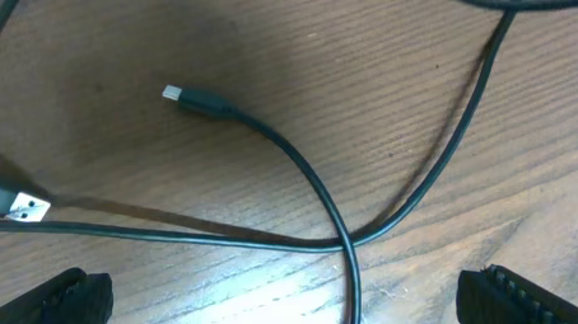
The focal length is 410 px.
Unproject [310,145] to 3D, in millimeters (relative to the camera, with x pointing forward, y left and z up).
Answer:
(199, -10, 8)

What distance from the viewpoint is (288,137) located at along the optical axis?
197 mm

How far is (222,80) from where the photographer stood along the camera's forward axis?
192 millimetres

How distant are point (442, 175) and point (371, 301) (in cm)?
7.3

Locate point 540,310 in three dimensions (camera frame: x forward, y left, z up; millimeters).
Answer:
(74, -45, -26)

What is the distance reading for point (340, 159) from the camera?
0.662 feet

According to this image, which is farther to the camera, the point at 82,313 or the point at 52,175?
the point at 52,175

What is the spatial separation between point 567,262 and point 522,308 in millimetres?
184

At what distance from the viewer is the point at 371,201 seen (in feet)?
0.668

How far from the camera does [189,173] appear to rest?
0.614 feet

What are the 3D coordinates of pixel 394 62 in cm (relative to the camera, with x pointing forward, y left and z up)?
(21.0, -5.4, 5.1)

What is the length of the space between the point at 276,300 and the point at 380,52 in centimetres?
13.1

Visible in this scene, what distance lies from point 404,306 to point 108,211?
14.5 cm

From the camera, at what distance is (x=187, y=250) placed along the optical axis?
0.608ft

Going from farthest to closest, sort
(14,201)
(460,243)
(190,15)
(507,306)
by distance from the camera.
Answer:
1. (460,243)
2. (190,15)
3. (14,201)
4. (507,306)

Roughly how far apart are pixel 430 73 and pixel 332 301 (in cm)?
12.5

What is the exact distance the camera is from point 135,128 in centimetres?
18.4

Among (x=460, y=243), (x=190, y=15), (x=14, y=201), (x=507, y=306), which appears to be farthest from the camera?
(x=460, y=243)

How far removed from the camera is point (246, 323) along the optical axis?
0.619 feet

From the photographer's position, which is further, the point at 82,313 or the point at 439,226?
the point at 439,226

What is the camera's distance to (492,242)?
0.708 feet

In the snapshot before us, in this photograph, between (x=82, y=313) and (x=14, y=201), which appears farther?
(x=14, y=201)
